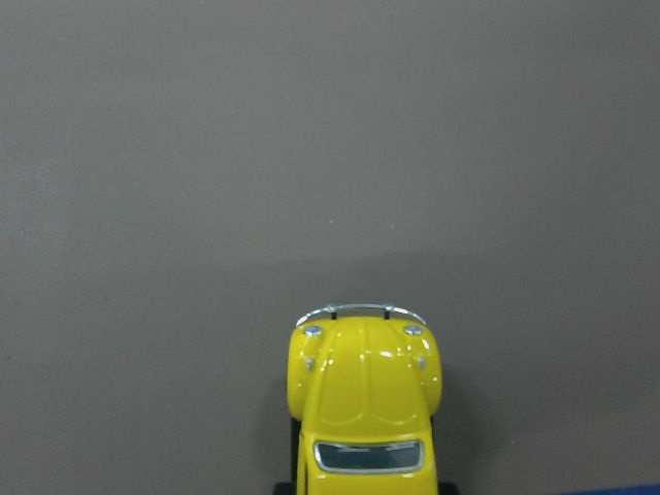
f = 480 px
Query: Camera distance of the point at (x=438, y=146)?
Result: About 0.223 metres
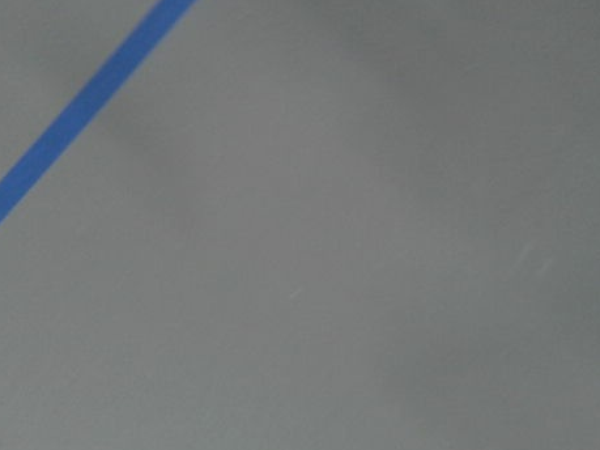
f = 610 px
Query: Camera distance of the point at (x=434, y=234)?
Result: About 0.258 metres
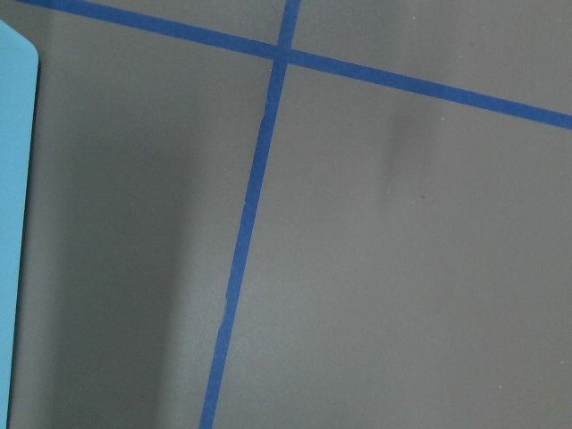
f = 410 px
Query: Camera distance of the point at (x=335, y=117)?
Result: About 0.305 metres
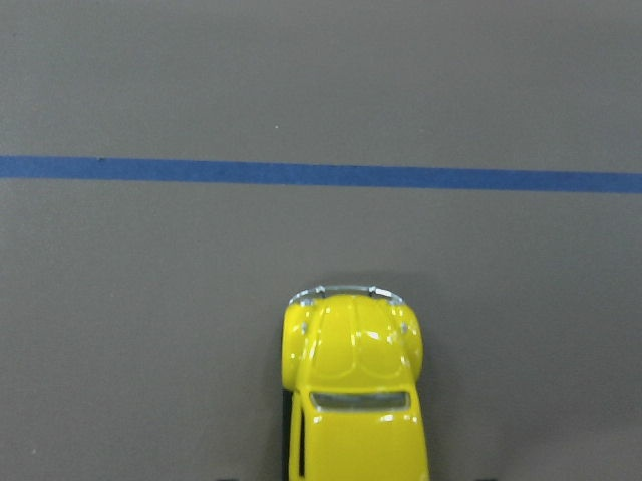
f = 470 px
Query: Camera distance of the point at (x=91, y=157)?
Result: About 0.193 metres
